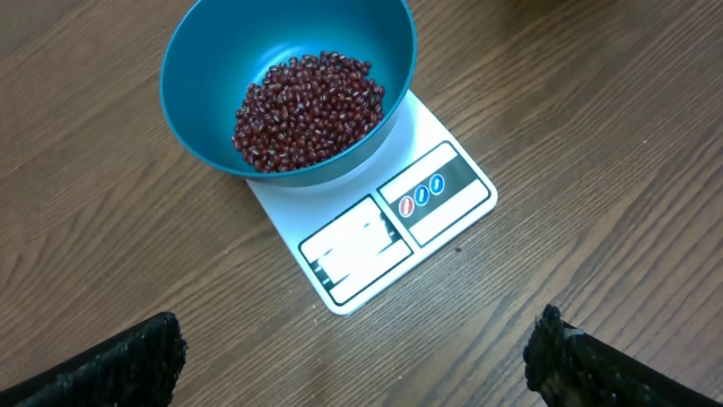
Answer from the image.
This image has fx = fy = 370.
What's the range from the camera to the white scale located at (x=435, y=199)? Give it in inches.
11in.

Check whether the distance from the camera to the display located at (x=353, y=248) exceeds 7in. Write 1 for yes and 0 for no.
1

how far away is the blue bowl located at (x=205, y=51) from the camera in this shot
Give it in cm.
26cm.

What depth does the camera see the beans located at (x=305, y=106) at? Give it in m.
0.27m.

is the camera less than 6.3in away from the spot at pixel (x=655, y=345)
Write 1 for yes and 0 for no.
0

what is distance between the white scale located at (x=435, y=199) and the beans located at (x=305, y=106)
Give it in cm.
12cm.

